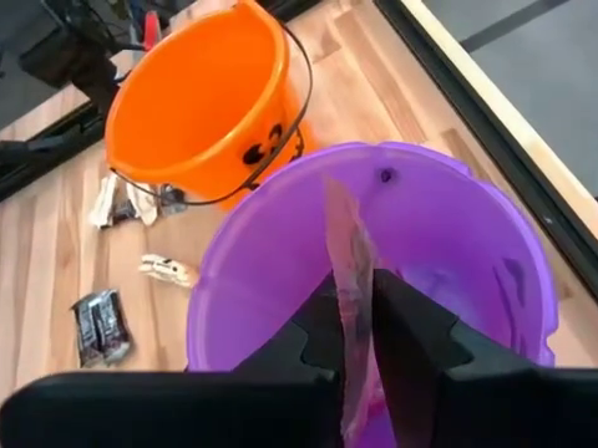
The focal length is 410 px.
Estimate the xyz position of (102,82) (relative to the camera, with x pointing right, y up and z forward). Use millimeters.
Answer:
(-254, 184, 544)

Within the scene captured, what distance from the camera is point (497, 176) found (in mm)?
318

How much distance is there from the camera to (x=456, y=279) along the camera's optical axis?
281 mm

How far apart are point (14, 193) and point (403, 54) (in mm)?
604

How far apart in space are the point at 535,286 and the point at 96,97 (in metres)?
0.575

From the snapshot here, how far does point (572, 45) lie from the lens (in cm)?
126.1

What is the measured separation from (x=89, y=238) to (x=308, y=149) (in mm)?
313

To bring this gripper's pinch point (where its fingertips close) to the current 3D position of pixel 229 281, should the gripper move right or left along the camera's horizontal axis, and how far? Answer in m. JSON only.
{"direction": "left", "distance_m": 0.059}

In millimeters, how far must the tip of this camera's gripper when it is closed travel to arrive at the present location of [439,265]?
201

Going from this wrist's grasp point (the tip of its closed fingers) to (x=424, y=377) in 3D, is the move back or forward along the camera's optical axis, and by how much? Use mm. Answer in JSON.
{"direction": "back", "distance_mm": 41}

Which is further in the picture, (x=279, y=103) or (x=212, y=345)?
(x=279, y=103)

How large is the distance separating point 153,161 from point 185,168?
6.7 centimetres

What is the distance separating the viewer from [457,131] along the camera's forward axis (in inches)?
13.83

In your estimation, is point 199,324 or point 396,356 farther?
point 199,324

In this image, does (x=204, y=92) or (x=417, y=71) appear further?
(x=417, y=71)

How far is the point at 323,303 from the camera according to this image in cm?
8.2

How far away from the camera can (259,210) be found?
0.814ft

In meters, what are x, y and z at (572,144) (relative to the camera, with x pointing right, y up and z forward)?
(0.803, 0.232, 1.123)

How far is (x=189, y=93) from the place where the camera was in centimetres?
37.0

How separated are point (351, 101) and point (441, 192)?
23.7 centimetres

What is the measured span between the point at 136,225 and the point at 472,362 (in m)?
0.481

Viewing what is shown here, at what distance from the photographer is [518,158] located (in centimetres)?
30.1

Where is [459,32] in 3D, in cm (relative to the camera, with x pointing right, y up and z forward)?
(61.1, 72.9, 149.2)

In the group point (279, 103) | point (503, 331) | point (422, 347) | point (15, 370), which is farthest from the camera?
point (15, 370)

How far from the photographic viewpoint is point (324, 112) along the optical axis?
0.435 metres

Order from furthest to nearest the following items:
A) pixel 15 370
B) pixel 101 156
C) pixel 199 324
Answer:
1. pixel 101 156
2. pixel 15 370
3. pixel 199 324

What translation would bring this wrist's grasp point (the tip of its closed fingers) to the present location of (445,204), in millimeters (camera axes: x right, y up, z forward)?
(65, 29, 117)
